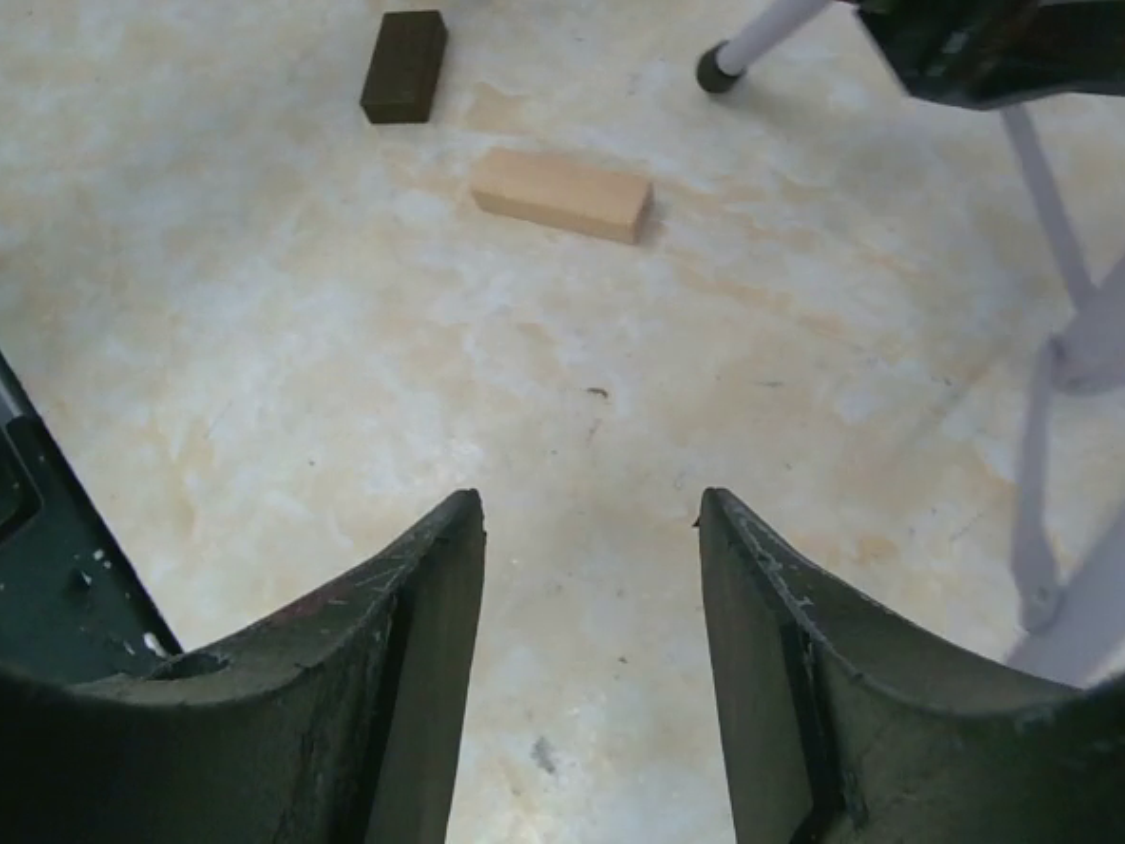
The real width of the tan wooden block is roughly 30 millimetres.
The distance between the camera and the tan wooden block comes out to 353 millimetres.
